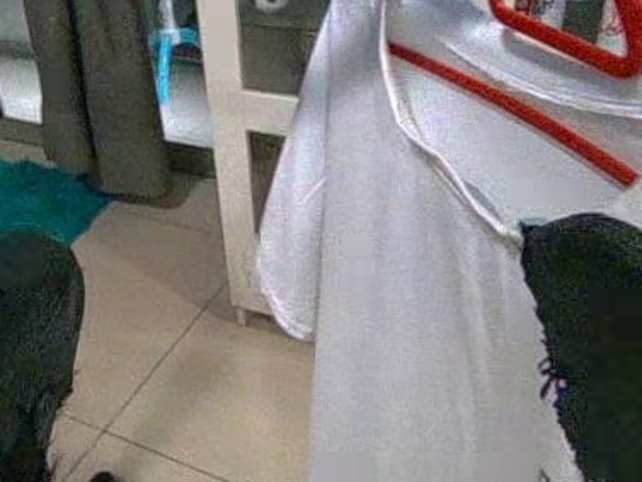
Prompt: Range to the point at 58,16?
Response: about 123.7 centimetres

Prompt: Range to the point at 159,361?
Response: about 113.3 centimetres

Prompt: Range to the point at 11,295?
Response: about 7.5 centimetres

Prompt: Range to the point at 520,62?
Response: about 30.3 centimetres

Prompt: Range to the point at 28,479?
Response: about 7.6 centimetres

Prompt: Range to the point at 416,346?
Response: about 43.0 centimetres

